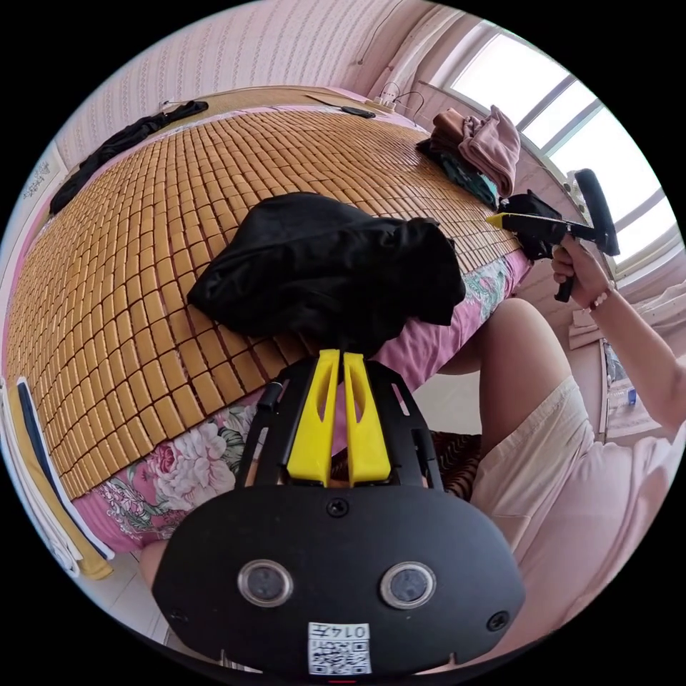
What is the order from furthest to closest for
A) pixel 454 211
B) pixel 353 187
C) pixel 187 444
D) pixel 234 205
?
pixel 454 211, pixel 353 187, pixel 234 205, pixel 187 444

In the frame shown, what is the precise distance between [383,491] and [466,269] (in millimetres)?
433

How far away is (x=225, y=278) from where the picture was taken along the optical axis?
7.34 inches

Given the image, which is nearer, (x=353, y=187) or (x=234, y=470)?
(x=234, y=470)

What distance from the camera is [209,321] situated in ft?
0.635

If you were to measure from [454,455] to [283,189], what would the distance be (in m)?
0.591

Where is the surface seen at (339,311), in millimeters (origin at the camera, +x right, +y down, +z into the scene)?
(-7, -39, 199)

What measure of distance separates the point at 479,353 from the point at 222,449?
0.514m

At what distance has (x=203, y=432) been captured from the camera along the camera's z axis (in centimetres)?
16.5

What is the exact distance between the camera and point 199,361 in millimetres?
180

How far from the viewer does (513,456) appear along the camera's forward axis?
0.640 ft

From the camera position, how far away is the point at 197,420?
0.538 ft

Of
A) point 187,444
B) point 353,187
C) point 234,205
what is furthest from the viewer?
point 353,187

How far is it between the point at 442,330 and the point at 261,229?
11.40 inches

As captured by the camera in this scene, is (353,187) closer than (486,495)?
No

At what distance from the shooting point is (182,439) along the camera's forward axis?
0.153 metres

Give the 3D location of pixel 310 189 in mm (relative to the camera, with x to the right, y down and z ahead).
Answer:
(-62, -285, 287)

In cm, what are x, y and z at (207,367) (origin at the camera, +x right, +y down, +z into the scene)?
(-14.5, 1.8, 18.2)

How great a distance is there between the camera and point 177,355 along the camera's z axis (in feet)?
0.566

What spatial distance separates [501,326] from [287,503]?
47.0cm

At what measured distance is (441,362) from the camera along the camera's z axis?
0.298 meters

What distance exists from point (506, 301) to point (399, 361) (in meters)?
0.379
